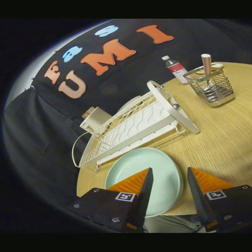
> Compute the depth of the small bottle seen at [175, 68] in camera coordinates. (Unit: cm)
37.0
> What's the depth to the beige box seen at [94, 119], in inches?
26.8
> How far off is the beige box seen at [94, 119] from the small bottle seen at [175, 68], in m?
0.527
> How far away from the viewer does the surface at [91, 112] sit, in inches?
28.4
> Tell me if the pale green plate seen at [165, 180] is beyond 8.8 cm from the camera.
Yes
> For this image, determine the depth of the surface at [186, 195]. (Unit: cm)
12.3
